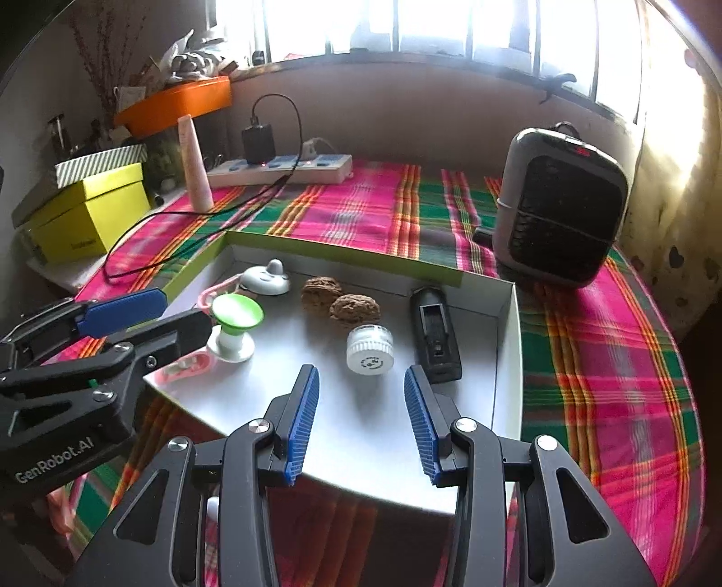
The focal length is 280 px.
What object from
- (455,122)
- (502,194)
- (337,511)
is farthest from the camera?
(455,122)

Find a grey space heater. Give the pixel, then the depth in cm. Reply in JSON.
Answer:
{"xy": [560, 203], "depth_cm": 16.6}

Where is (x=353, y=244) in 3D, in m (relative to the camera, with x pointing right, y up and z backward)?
(-0.005, 0.055, -0.259)

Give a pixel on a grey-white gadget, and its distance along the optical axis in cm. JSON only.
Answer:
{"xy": [268, 278], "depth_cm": 19.0}

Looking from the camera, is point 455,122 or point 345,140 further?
point 345,140

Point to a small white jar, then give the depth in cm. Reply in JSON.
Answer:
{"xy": [370, 350], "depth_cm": 14.6}

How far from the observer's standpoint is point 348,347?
15.5 centimetres

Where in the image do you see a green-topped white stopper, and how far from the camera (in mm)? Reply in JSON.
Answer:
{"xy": [235, 324], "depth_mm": 147}

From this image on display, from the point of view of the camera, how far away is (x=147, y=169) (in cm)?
42.0

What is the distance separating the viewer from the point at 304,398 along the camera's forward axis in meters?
0.094

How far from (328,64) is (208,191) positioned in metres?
0.355

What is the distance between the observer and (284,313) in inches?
7.85

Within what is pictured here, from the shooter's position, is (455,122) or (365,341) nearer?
(365,341)

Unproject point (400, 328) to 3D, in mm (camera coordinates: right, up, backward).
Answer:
(29, -18, -187)

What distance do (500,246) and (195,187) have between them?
1.243 feet

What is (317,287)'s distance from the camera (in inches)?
7.21

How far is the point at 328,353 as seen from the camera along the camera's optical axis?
17.5 cm

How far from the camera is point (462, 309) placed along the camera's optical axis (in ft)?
0.644

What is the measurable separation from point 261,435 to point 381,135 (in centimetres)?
55.0

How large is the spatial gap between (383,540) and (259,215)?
0.339 metres

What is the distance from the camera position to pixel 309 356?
17.4 centimetres
